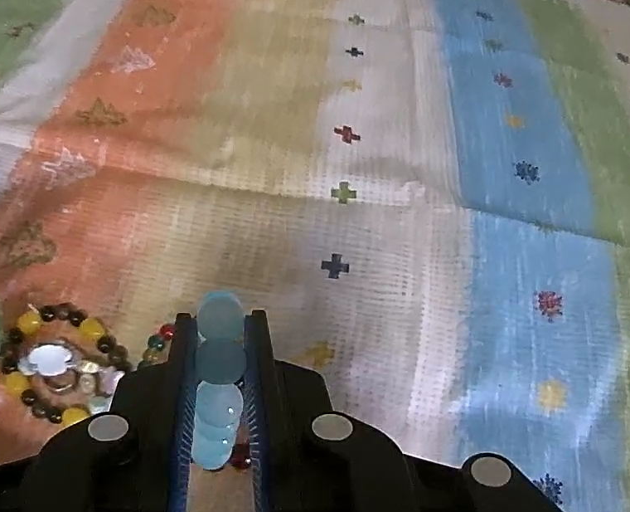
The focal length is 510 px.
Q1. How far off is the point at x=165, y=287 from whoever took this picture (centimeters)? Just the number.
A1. 28.4

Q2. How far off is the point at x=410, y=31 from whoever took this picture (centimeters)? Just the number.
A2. 45.2

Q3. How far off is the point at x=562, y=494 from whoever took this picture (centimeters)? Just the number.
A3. 23.6

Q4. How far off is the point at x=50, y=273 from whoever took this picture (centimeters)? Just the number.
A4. 27.7

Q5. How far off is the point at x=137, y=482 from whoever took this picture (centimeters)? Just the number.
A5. 6.7

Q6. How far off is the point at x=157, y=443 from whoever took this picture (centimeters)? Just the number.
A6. 7.5

